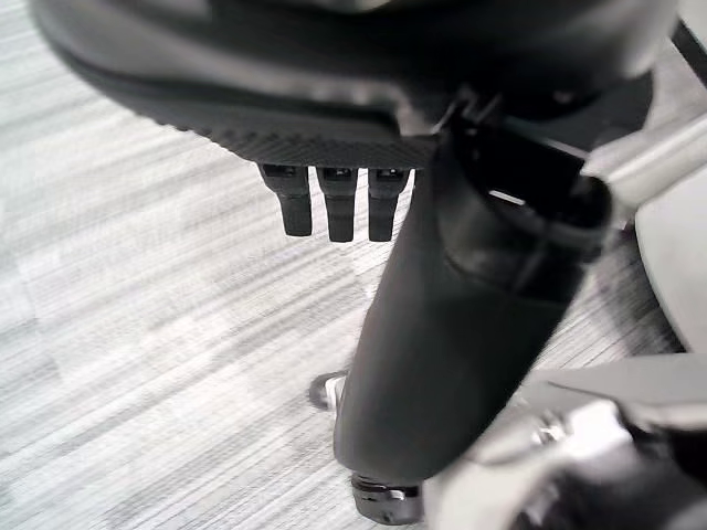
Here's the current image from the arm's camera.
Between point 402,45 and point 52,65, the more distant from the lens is point 52,65.
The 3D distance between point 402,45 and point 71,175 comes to 76cm.
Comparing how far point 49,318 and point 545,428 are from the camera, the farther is point 49,318.
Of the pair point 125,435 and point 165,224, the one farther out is point 165,224.
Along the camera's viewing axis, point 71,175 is 58cm out.
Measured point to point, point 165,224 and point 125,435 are 34cm apart.
